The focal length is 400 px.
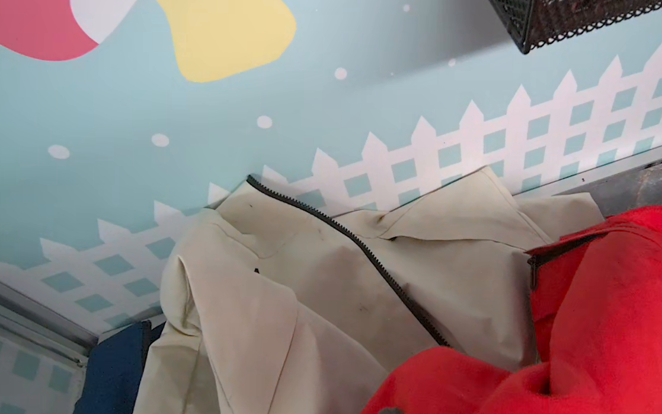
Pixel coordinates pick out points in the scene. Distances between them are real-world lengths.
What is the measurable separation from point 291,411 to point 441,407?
17.4 centimetres

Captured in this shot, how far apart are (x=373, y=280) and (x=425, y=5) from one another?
0.813 feet

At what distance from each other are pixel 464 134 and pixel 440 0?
156 millimetres

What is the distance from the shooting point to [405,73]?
0.394 meters

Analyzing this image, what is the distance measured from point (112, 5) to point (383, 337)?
0.332 meters

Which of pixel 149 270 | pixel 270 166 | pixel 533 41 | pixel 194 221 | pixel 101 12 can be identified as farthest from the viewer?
pixel 149 270

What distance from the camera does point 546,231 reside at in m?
0.438

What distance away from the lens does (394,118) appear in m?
0.429

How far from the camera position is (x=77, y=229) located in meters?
0.471

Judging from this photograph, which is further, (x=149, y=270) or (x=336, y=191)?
(x=149, y=270)

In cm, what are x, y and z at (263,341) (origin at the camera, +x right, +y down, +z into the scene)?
(-3.9, 7.8, 25.9)

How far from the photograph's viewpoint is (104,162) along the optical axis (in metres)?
0.417

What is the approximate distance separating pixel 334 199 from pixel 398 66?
0.175 meters

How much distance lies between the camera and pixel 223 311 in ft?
0.818

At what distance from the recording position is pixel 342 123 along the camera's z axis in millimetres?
424

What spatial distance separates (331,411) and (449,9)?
331 mm

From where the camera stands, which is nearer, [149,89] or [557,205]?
[149,89]

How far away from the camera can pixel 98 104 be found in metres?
0.376

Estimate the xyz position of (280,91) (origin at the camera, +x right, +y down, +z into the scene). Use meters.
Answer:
(-0.044, -0.102, 0.390)

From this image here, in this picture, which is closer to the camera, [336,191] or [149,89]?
[149,89]

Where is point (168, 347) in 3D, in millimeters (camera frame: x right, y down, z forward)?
(-132, 111, 365)

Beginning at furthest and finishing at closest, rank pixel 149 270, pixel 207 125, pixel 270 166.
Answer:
pixel 149 270
pixel 270 166
pixel 207 125

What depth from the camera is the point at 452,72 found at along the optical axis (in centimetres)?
39.9
